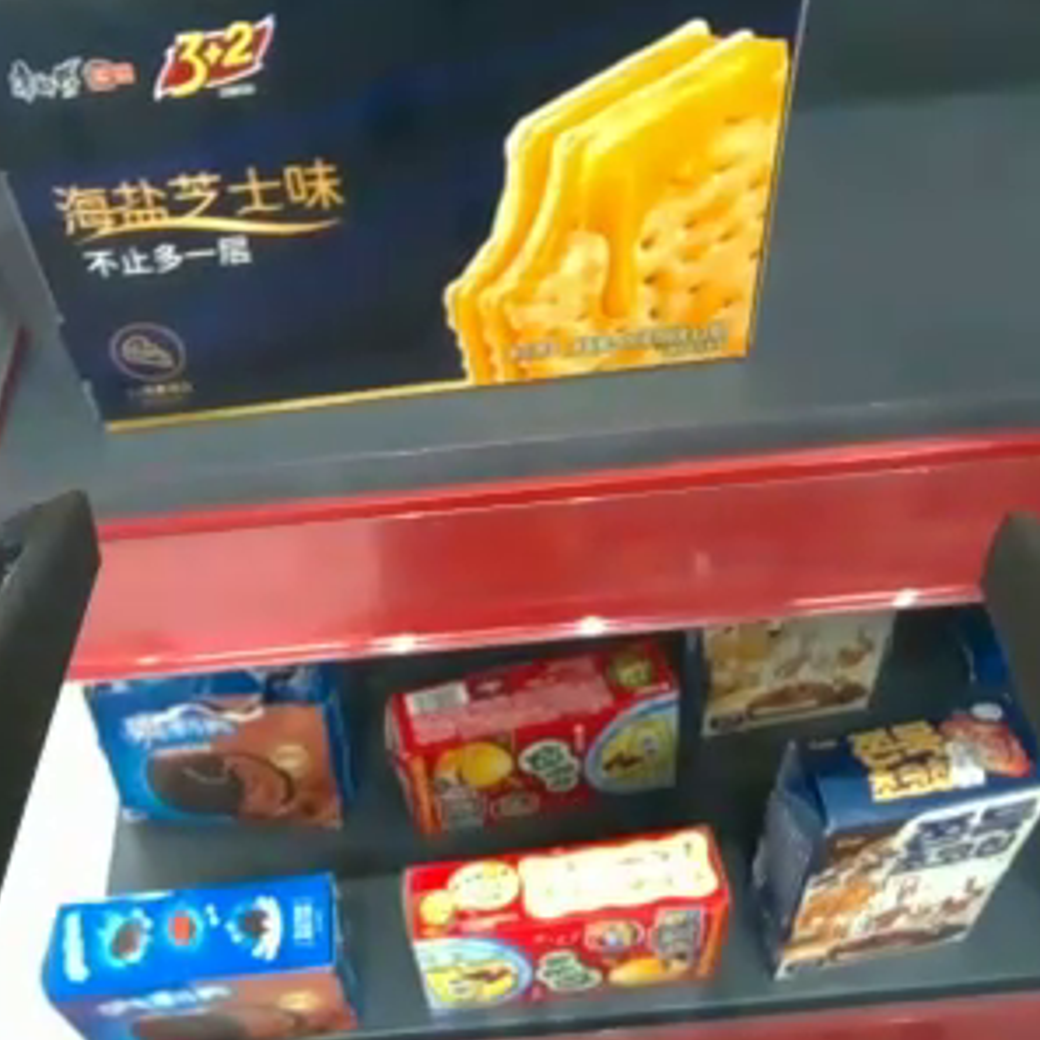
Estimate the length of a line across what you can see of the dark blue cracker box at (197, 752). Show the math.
Actual span ≈ 12.4 cm
Edge pixels: (106, 757), (347, 744)
Span in pixels = √((347 - 106)² + (757 - 744)²) = 241 px
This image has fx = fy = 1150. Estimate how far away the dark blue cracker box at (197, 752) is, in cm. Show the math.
Depth = focal length · actual span / span in pixels = 1150 · 12.4 / 241 = 59.2 cm
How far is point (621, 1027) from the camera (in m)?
0.536
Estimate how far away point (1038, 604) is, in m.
0.115
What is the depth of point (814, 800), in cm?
45.7
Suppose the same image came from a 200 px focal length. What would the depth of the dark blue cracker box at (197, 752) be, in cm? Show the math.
Depth = focal length · actual span / span in pixels = 200 · 12.4 / 241 = 10.3 cm
